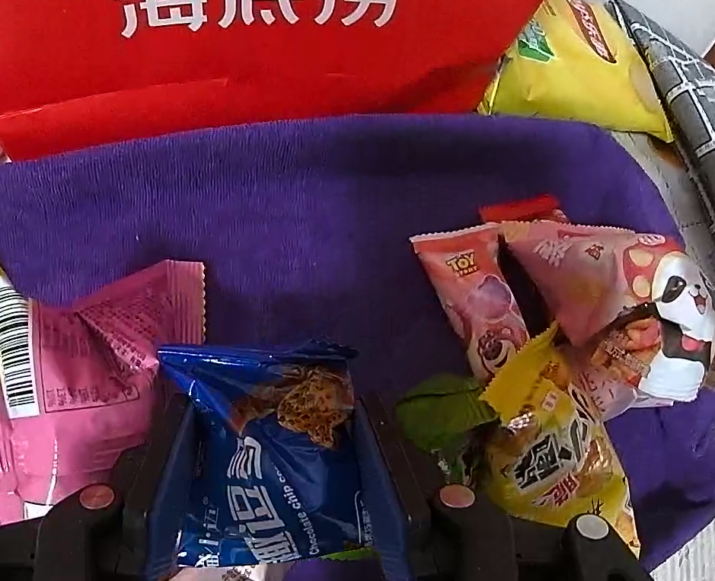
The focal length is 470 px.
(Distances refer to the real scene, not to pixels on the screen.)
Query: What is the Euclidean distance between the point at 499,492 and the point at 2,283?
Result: 5.9 inches
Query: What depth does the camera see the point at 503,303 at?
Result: 6.7 inches
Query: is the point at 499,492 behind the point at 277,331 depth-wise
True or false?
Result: False
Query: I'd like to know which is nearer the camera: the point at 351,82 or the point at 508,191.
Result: The point at 351,82
